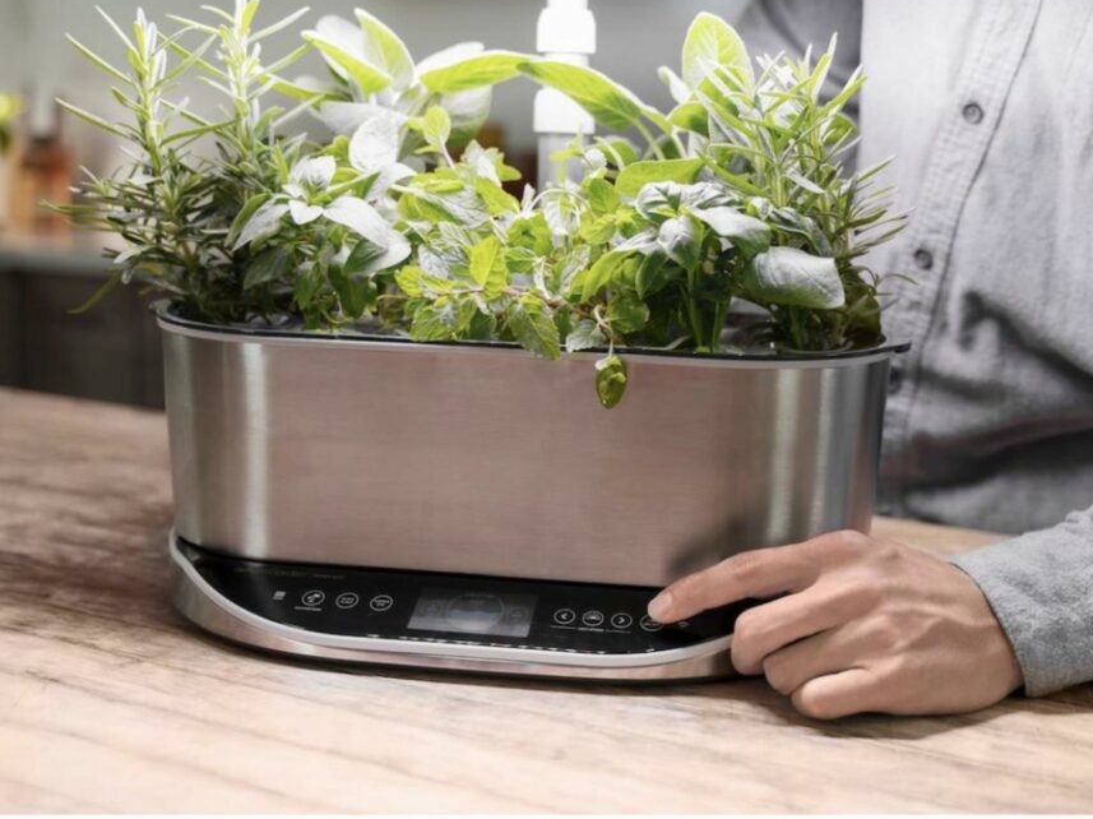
estimated depth of the black touch control panel at 452,606: 103 cm
